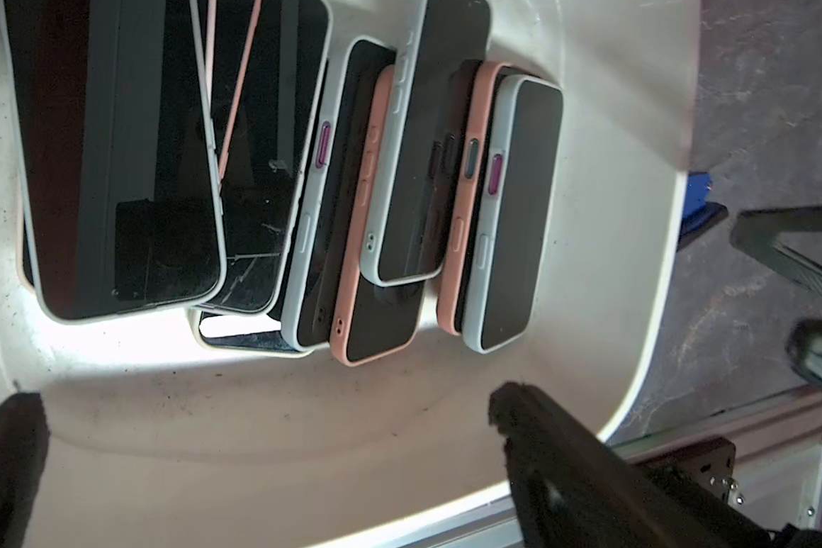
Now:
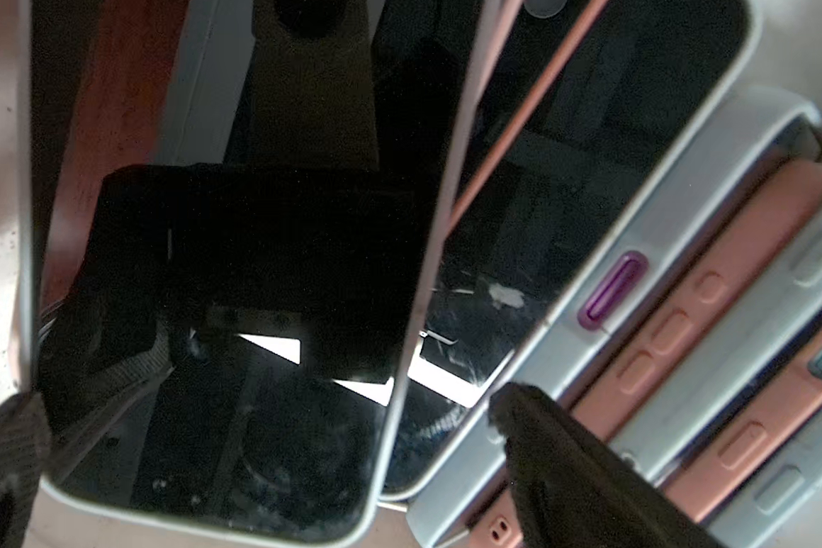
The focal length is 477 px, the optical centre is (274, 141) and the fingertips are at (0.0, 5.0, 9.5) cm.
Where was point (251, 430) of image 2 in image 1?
[154, 242]
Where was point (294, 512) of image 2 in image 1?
[186, 280]
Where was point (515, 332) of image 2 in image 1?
[289, 184]
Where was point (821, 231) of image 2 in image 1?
[395, 86]
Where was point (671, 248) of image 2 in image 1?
[334, 113]
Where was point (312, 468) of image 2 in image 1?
[188, 251]
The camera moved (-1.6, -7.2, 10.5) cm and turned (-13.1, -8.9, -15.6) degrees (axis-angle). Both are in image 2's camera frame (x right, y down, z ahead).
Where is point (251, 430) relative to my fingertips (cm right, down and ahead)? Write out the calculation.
Same point in image 1: (154, 242)
Lens distortion: small
Without the rotation = (154, 242) rotated by (13.1, 8.9, 15.6) degrees = (224, 107)
Shift in y = 107 - 430 = -323 px
Pixels from centre = 107 - 141 = -34 px
Depth = (focal length · move down - pixels from centre · move ahead) / shift = (477 · (-7.2) - (-34) · 10.5) / (-323) = (-3434.4 - (-357)) / (-323) = -3077.4 / (-323) = 9.5 cm
Right of the camera ≈ -0.4 cm
Down from the camera ≈ 5.4 cm
Offset = (right, down, depth) - fingertips = (-0.4, 5.4, 9.5) - (0.0, 5.0, 9.5) = (-0.4, 0.4, 0.0) cm
Between the fingers? yes
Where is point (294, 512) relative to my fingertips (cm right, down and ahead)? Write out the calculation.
Same point in image 1: (186, 280)
Lens distortion: small
Without the rotation = (186, 280) rotated by (13.1, 8.9, 15.6) degrees = (244, 150)
Shift in y = 150 - 512 = -362 px
Pixels from centre = 150 - 141 = 9 px
Depth = (focal length · move down - pixels from centre · move ahead) / shift = (477 · (-7.2) - 9 · 10.5) / (-362) = (-3434.4 - 94.5) / (-362) = -3528.9 / (-362) = 9.7 cm
Right of the camera ≈ 0.4 cm
Down from the camera ≈ 7.1 cm
Offset = (right, down, depth) - fingertips = (0.4, 7.1, 9.7) - (0.0, 5.0, 9.5) = (0.4, 2.1, 0.2) cm
Between the fingers? no
